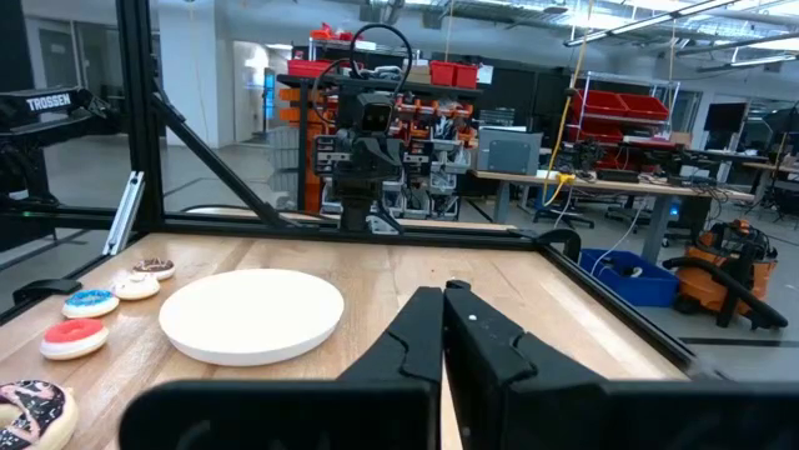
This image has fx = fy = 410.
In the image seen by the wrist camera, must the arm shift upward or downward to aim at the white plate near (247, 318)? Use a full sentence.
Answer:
Seen from the hand camera, aiming at the white plate near (247, 318) calls for a shift down.
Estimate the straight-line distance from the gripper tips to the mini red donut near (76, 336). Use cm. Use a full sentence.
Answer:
Distance from the claw tips to the mini red donut near (76, 336) is estimated at 41.4cm.
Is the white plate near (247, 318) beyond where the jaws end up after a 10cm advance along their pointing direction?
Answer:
Yes.
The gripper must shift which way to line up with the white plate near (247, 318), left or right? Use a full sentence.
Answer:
Aligning the TCP with the white plate near (247, 318) requires a shift to the left.
